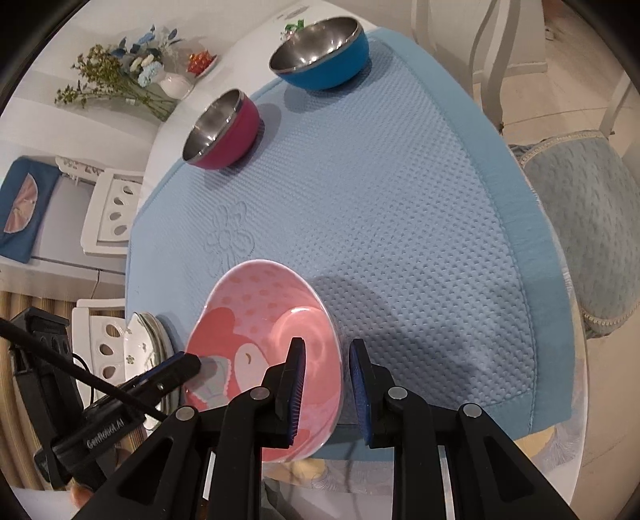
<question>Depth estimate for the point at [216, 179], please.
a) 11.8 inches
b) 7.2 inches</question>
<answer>a</answer>
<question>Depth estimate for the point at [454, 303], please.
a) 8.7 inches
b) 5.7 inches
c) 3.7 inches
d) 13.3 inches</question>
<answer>b</answer>
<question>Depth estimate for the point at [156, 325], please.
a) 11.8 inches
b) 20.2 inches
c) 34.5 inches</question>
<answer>a</answer>
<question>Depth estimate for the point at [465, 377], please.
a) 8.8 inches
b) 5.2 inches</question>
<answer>b</answer>
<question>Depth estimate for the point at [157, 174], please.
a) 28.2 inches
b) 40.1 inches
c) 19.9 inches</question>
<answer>c</answer>
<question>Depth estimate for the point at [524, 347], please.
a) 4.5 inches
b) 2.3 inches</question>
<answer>a</answer>
